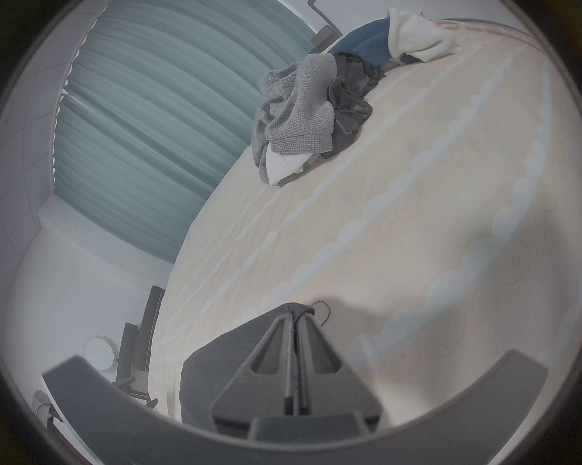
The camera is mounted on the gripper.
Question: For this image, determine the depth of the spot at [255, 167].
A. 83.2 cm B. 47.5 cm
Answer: B

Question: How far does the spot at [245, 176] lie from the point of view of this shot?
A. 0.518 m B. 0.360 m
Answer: A

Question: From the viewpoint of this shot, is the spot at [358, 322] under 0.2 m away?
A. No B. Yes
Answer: B

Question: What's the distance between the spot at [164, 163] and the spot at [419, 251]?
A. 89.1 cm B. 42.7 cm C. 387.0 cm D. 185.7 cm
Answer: D

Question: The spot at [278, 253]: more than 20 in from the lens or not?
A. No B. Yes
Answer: A

